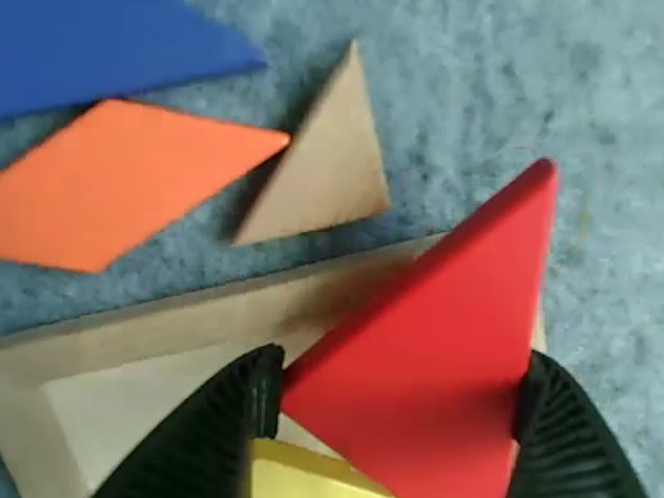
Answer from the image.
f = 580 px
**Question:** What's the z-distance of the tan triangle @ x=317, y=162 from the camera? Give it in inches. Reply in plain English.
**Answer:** Around 4.5 inches.

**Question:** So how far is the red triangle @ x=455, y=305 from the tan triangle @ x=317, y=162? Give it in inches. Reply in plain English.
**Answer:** I'd say 1.5 inches.

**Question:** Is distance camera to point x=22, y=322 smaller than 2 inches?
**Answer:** No

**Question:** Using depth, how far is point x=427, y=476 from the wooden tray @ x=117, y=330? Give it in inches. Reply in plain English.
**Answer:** ~2.7 inches

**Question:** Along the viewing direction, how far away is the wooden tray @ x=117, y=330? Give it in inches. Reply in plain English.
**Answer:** It's about 4.7 inches away.

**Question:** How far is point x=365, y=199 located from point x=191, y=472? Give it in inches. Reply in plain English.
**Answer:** Roughly 2.3 inches in a straight line.

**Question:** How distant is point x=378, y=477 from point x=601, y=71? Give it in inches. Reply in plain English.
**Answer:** Roughly 3.9 inches.

